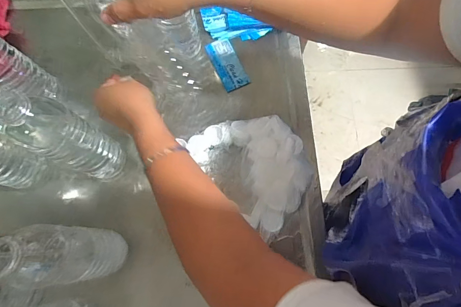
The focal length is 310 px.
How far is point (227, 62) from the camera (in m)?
0.535
